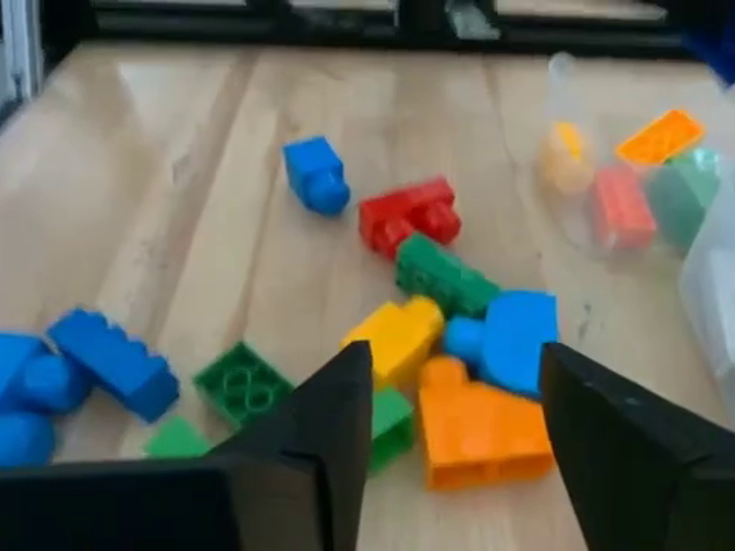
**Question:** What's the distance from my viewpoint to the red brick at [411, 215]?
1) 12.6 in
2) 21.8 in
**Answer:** 1)

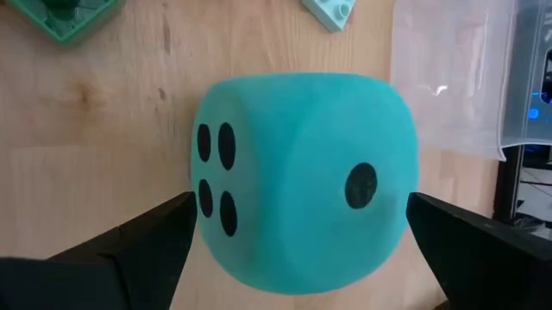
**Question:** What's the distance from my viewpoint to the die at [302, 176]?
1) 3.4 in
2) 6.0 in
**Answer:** 1)

